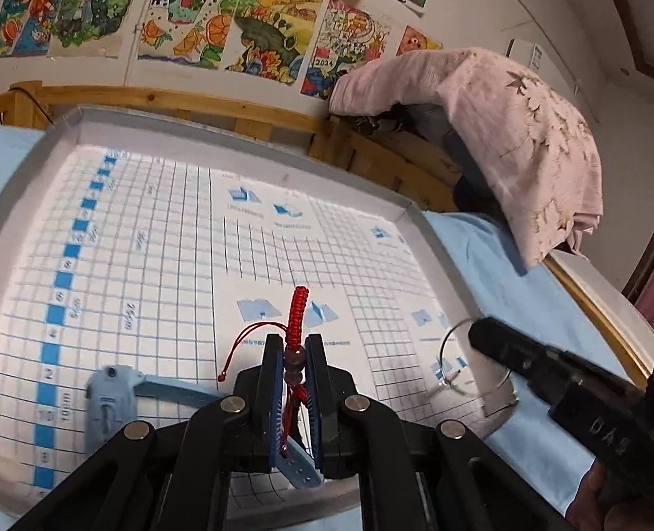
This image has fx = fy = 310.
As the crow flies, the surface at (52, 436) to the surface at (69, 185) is 156 mm.
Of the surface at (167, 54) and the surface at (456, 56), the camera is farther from the surface at (167, 54).
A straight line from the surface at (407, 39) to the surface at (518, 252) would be 975 mm long.
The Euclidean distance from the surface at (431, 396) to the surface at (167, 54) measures 1005 mm.
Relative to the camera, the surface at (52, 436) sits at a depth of 74 mm.
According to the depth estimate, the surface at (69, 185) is 147 mm from the camera.
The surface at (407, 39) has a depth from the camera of 916 mm.
